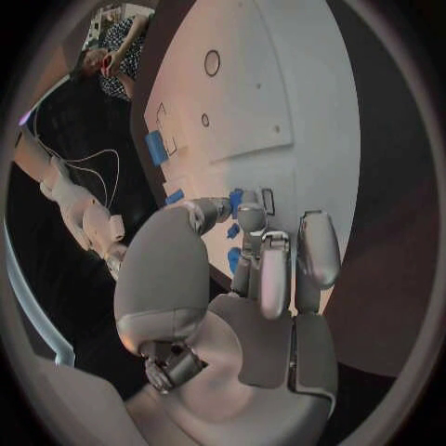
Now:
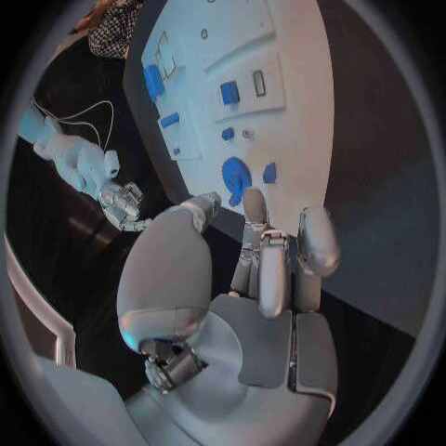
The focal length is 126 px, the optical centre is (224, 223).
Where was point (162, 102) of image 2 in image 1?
[167, 168]
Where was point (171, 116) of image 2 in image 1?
[175, 193]
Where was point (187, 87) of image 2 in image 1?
[190, 171]
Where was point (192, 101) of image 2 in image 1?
[196, 187]
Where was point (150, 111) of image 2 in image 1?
[157, 170]
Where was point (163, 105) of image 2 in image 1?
[168, 174]
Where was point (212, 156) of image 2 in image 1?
[218, 239]
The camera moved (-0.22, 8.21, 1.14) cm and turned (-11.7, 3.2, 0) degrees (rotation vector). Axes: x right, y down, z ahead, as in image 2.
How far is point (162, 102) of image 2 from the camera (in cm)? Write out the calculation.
Match in image 1: (167, 168)
Lens distortion: too large to triangulate
Depth by eye ≈ 23.4 cm
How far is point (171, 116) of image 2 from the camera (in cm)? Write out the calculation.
Match in image 1: (175, 193)
Lens distortion: too large to triangulate
Depth by eye ≈ 20.3 cm
